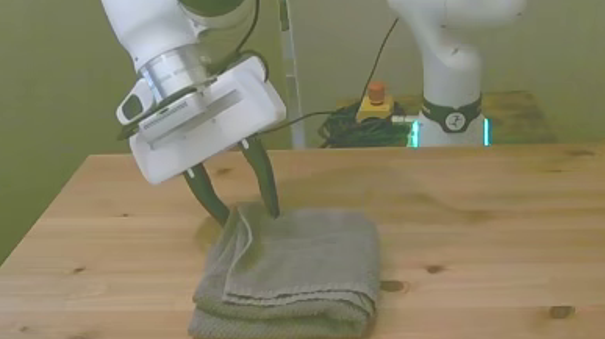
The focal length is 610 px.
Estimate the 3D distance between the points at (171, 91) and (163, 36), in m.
0.06
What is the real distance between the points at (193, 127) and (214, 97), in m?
0.05
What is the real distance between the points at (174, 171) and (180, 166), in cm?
1.2
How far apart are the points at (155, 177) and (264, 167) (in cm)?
14.3
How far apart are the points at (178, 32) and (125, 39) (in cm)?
6.1
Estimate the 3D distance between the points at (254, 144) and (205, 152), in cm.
6.1
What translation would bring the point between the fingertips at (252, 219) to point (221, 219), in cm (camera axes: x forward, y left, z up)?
0.2, 3.9, 0.0
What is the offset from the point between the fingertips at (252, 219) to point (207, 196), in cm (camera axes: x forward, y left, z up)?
-0.5, 5.5, 2.9
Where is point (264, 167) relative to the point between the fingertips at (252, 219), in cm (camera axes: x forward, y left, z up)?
-2.8, -2.0, 6.3
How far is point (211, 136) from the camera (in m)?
0.73
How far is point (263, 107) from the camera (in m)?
0.71
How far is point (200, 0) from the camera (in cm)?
63.8
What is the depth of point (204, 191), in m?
0.76
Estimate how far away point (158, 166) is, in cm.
75.7
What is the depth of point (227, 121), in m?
0.72
